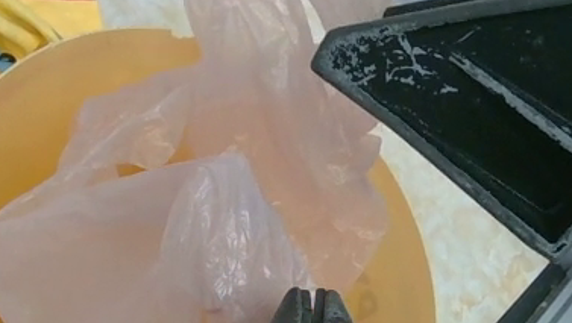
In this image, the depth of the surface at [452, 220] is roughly 73.4cm.
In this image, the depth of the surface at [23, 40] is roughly 51.9cm.
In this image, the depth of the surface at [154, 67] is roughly 32.7cm.
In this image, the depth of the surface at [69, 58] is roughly 29.8cm.
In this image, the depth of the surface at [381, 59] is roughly 16.9cm.
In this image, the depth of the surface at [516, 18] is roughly 15.3cm.
